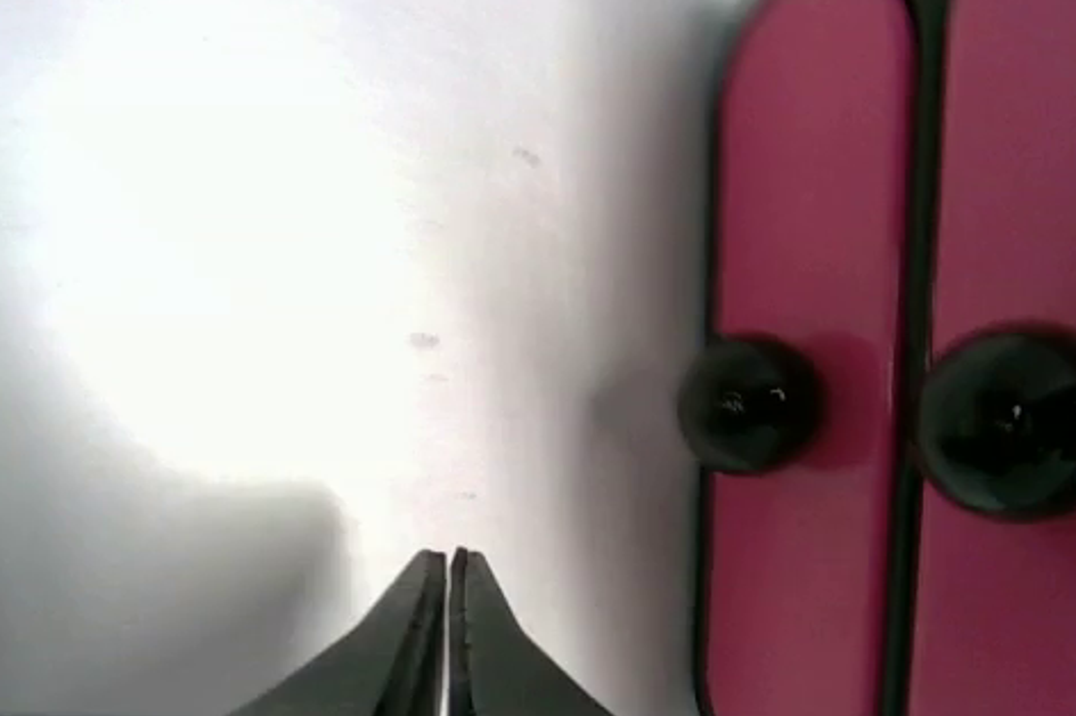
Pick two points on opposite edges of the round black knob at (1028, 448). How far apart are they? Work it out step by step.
Real size ≈ 2.8 cm
Endpoints: (1028, 329), (1028, 518)
Size in the image = 518 − 329 = 189 px
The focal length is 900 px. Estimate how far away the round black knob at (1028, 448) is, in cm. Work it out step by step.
Distance from the camera = focal length × real size / size in the image = 900 × 2.8 / 189 = 13.3 cm
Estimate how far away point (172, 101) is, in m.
0.165
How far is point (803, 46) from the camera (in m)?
0.181
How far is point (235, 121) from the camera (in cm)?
17.1
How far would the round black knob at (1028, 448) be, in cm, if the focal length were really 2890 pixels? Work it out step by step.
Distance from the camera = focal length × real size / size in the image = 2890 × 2.8 / 189 = 42.8 cm
